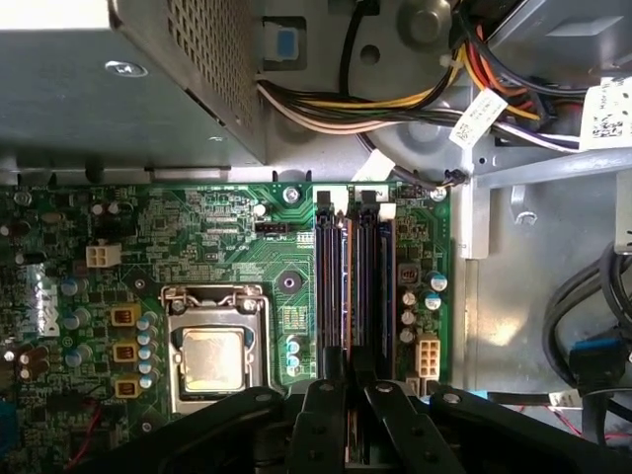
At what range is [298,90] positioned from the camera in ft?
0.64

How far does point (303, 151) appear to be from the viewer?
0.652 ft

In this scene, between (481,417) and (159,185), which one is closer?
(481,417)

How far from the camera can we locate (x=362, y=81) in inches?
7.73

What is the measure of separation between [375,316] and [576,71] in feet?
0.47

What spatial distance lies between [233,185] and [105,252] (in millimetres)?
69

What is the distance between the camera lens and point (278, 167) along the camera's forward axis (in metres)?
0.20

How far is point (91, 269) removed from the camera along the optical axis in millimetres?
194

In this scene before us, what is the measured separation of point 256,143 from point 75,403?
0.531 feet

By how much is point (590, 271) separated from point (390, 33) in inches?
6.31

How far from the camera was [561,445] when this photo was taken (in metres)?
0.08

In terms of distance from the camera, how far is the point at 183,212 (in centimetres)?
19.2

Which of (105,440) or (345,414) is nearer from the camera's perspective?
(345,414)

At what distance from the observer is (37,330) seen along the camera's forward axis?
0.644ft

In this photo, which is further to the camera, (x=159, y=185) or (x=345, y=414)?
(x=159, y=185)

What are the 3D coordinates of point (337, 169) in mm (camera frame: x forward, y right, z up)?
(199, 10, 37)

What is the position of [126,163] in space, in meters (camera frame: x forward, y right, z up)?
(0.183, -0.090, 0.037)
